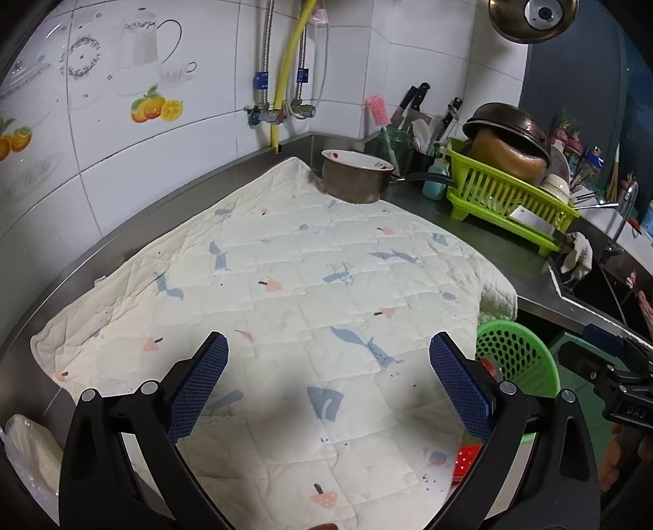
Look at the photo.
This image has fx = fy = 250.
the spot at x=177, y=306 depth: 0.322 m
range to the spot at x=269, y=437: 0.213 m
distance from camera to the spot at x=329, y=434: 0.223 m
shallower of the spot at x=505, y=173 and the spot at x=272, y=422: The spot at x=272, y=422
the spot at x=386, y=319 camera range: 0.346 m
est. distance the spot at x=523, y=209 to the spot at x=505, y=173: 0.099 m
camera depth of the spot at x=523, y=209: 0.468 m
